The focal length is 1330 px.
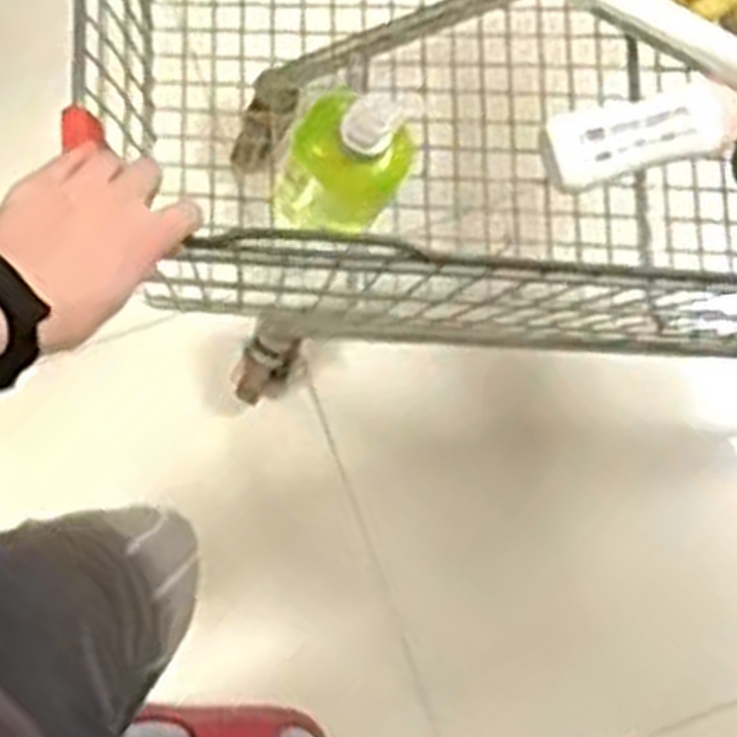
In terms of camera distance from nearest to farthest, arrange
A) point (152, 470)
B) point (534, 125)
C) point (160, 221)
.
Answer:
point (160, 221), point (534, 125), point (152, 470)

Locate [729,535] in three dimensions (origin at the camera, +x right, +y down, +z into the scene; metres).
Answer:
(0.385, 0.176, 1.458)

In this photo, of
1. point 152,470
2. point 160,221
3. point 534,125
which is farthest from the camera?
point 152,470

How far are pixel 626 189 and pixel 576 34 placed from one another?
0.456 ft

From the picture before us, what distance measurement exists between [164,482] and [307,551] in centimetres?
17.3

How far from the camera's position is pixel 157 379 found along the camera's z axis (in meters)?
1.422

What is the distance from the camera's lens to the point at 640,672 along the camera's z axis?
1.465 metres

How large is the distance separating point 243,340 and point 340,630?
331 millimetres

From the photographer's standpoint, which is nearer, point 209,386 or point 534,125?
point 534,125

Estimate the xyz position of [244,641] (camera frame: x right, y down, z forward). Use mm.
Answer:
(-133, 290, 1456)

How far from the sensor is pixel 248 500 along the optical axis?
1.451 metres

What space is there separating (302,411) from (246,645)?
25.6cm

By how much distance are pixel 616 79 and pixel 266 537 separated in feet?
2.142

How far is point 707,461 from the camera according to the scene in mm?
1460

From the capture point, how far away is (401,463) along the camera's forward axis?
146.7 centimetres

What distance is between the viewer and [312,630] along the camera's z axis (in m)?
1.468

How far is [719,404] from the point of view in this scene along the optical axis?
145.2 cm

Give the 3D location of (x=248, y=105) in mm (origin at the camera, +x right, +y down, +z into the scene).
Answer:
(-96, -211, 1045)

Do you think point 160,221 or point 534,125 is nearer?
point 160,221

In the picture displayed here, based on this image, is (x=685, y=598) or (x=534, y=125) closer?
(x=534, y=125)

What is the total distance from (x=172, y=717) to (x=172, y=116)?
62.6 cm

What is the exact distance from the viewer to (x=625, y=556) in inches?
58.00

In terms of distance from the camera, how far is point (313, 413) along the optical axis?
1.455 meters
